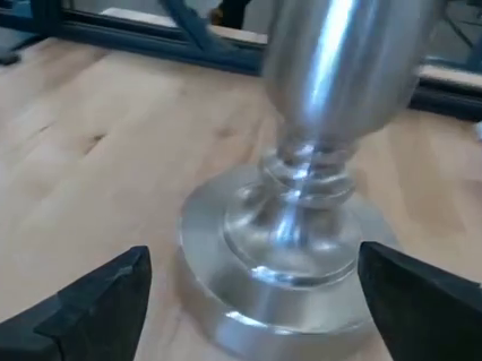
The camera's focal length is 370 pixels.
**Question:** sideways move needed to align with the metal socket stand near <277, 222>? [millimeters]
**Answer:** 20 right

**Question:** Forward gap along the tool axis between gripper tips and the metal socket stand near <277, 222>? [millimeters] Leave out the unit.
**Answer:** 80

